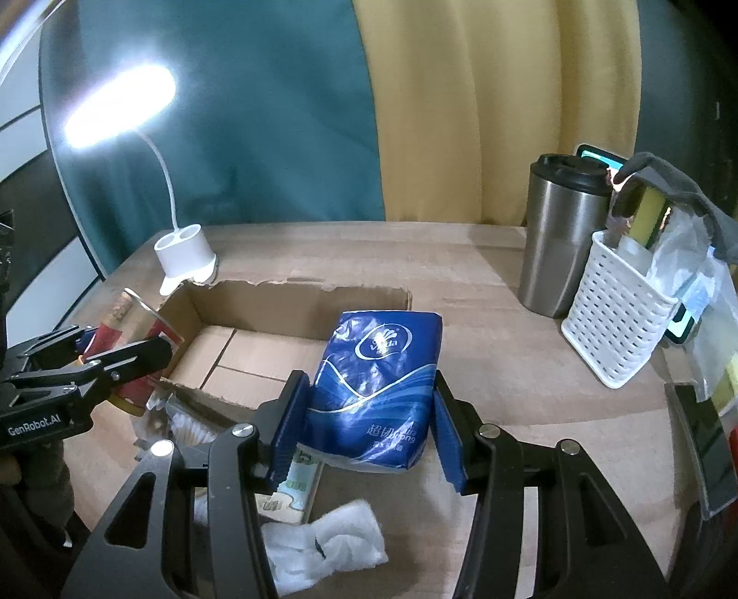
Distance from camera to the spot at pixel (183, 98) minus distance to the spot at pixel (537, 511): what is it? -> 201 mm
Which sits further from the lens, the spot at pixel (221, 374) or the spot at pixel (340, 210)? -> the spot at pixel (340, 210)
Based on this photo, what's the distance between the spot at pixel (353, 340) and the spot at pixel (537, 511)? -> 184 mm
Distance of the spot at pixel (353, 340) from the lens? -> 132 mm
